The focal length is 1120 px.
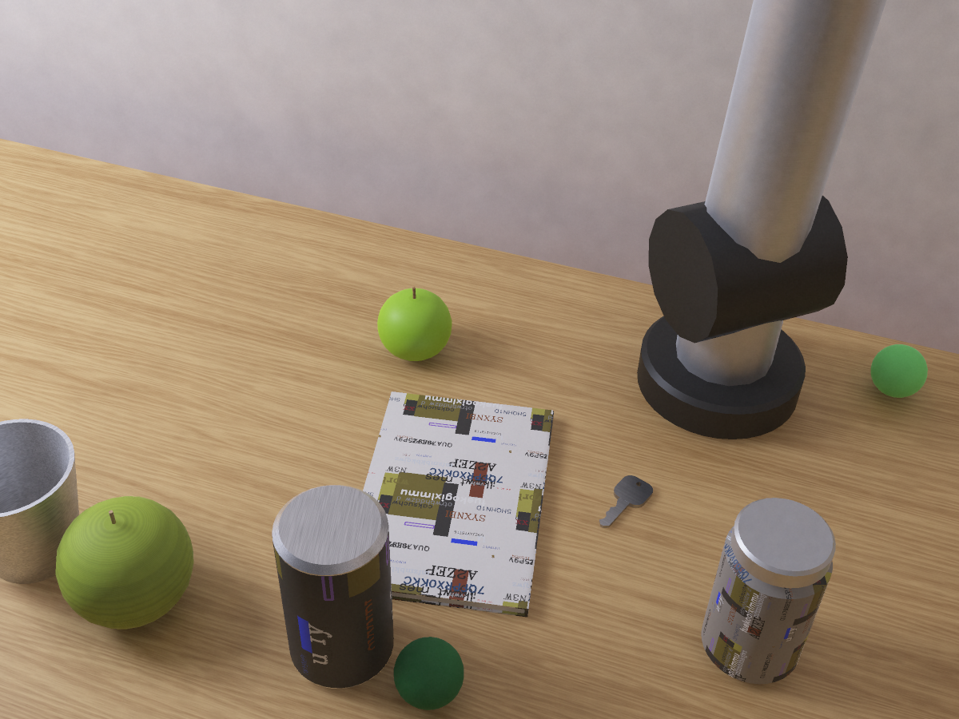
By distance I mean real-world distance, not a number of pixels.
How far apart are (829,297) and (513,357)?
25.8cm

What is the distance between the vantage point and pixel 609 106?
1026 mm

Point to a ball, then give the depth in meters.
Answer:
(428, 673), 0.659 meters

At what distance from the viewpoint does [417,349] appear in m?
0.891

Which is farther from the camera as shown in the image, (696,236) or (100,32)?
(100,32)

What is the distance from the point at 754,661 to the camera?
2.236 feet

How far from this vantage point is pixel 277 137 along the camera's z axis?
1177mm

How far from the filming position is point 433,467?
82.1 cm

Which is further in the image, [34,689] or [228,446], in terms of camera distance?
[228,446]

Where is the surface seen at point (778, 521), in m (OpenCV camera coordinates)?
(0.175, 0.095, 0.655)

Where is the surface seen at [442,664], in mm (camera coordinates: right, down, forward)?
(-22, 181, 662)

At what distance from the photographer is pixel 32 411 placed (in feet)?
2.844

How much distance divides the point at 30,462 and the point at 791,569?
0.501 meters

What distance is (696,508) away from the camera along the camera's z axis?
2.659 ft

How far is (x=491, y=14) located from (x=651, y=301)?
0.970 feet

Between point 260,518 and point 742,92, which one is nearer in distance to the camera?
point 742,92

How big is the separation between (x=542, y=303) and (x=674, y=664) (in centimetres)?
36.9

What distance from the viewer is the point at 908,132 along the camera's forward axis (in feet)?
3.109
